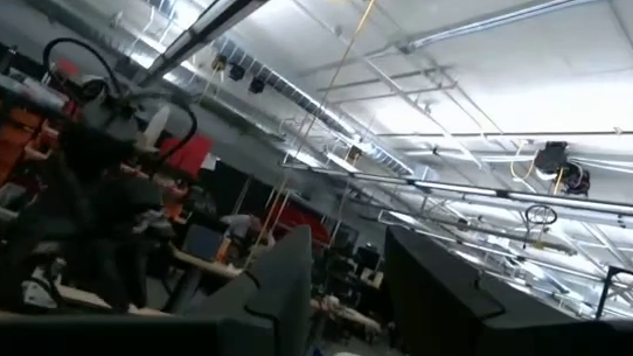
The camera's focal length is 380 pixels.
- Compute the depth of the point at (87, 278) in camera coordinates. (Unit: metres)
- 0.38 m
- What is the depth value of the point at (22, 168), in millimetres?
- 2020 mm
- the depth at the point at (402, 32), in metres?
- 3.26 m
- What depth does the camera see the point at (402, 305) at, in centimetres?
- 9 cm
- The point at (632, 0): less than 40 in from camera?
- No
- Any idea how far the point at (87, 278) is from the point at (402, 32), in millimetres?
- 3329 mm
